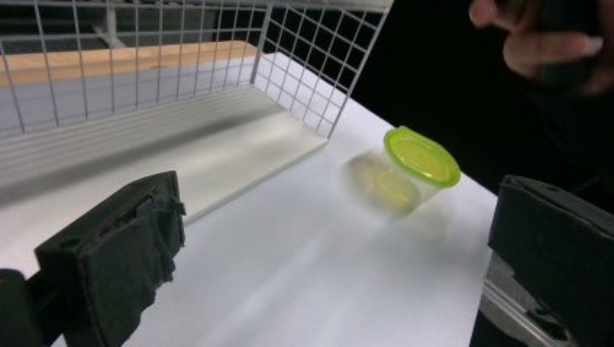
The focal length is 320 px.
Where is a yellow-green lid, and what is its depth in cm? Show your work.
Location: (419, 155)
Edge pixels: (383, 138), (460, 176)
Size in pixels = sqrt((460 - 383)^2 + (176 - 138)^2) = 86 px
Real size: about 10.3 cm
Depth = focal length * real size / size in pixels = 320 * 10.3 / 86 = 38.3 cm
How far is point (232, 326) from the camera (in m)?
0.227
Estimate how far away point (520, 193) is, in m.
0.079
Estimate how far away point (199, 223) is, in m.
0.281
